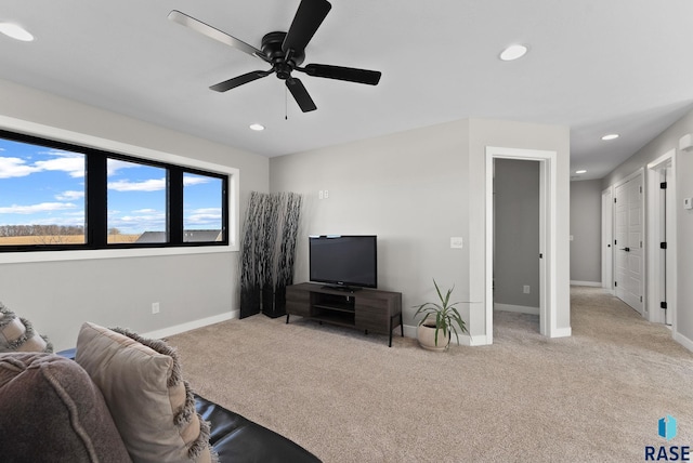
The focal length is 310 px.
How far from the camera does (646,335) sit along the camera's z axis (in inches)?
137

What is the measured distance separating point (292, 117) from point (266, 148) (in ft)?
4.19

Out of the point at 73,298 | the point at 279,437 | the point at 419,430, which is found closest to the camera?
the point at 279,437

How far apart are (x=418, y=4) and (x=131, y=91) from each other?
2.44 metres

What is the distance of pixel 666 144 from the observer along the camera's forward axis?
355cm

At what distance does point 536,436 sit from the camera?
5.86ft

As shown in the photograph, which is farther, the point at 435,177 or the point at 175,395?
the point at 435,177

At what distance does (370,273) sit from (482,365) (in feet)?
4.65

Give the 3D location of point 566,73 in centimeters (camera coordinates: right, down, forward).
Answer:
(168, -121, 233)

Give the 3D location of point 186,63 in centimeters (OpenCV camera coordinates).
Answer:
(-116, -122, 222)

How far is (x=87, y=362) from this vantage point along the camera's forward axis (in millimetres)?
829

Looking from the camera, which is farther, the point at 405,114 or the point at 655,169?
the point at 655,169

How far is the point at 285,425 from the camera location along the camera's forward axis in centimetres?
190

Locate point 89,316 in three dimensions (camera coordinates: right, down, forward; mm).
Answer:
(-2478, 819, 2943)

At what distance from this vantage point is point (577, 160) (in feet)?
16.6

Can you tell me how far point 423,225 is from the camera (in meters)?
3.54

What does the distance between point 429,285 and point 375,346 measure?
0.93 metres

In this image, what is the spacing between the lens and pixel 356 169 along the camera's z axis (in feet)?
13.2

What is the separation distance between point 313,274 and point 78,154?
2741 millimetres

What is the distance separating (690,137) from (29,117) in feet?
19.7

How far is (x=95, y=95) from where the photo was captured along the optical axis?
107 inches

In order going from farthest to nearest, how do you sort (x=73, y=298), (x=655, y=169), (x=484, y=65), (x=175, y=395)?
(x=655, y=169) > (x=73, y=298) > (x=484, y=65) > (x=175, y=395)

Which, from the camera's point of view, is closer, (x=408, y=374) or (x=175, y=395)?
(x=175, y=395)
